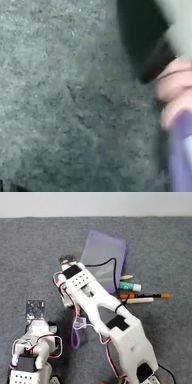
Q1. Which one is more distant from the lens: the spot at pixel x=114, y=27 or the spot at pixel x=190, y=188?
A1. spot at pixel x=114, y=27

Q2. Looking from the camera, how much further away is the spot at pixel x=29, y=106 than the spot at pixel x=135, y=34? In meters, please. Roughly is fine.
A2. 0.04

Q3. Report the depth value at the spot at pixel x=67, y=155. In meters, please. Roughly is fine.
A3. 0.16

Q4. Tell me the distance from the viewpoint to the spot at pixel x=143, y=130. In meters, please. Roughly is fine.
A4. 0.17

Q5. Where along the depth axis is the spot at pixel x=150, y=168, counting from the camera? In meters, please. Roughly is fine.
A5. 0.16

